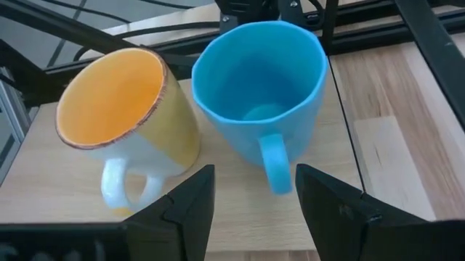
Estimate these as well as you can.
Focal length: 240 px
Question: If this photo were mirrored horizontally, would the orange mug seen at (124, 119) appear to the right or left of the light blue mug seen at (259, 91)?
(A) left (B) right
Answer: B

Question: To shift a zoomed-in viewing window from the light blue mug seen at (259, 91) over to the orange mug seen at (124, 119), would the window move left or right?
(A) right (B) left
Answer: B

